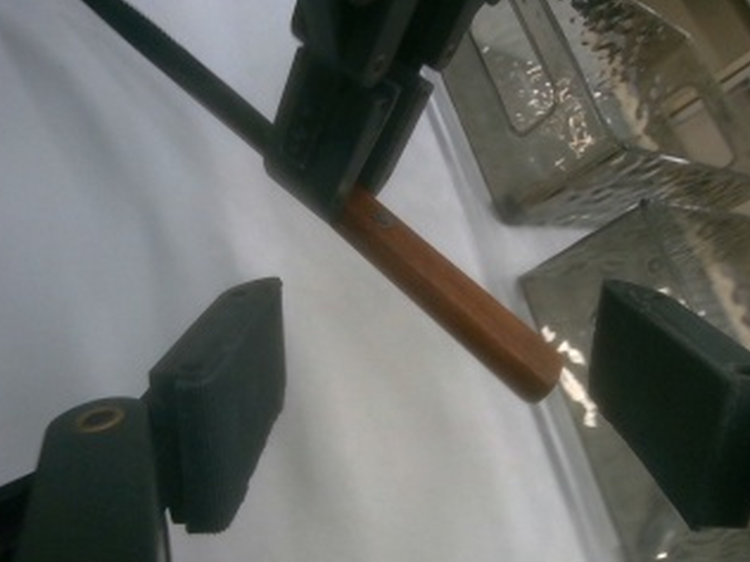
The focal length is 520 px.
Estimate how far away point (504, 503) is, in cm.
20.6
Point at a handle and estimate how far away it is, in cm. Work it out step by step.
Location: (501, 342)
Opposite edges: (431, 313), (464, 276)
Size in pixels = √((464 − 431)² + (313 − 276)²) = 50 px
Actual size ≈ 1.3 cm
Depth = focal length × actual size / size in pixels = 520 × 1.3 / 50 = 13.5 cm
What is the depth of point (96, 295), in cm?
15.1
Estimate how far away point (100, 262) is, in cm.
15.5
